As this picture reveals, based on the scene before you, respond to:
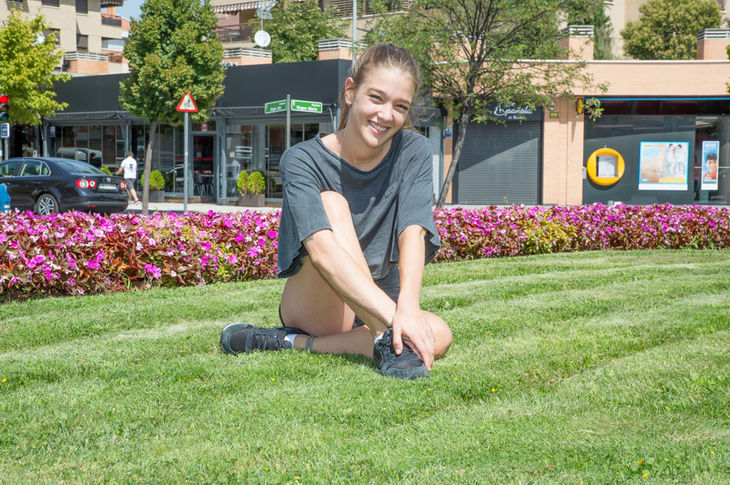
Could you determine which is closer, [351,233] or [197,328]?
[351,233]

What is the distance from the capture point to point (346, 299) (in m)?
3.48

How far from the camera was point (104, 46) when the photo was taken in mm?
55969

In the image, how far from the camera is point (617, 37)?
190ft

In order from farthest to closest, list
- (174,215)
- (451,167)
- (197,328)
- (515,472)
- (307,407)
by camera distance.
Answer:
1. (451,167)
2. (174,215)
3. (197,328)
4. (307,407)
5. (515,472)

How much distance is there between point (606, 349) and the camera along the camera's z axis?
14.1 feet

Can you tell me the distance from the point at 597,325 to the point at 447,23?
16023mm

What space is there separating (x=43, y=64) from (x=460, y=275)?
80.0 feet

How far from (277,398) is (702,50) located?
1185 inches

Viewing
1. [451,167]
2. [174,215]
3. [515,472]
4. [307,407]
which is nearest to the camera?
[515,472]

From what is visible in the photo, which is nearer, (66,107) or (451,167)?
(451,167)

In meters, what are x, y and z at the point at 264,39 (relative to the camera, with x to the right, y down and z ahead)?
(-4.10, -8.28, 33.69)

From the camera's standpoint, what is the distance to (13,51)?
28.0 metres

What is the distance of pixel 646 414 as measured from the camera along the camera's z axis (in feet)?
10.1

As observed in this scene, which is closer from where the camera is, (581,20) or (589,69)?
(581,20)

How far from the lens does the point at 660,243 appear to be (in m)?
11.8

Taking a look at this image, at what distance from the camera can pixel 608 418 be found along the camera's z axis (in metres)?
3.02

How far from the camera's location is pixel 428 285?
7.43 metres

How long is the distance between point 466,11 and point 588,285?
43.6ft

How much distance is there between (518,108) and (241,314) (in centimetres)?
2068

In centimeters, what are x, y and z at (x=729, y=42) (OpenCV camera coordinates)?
(1312, -720, 2972)

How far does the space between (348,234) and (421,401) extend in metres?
0.83

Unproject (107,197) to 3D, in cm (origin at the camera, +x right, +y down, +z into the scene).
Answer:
(-602, -105, 1930)
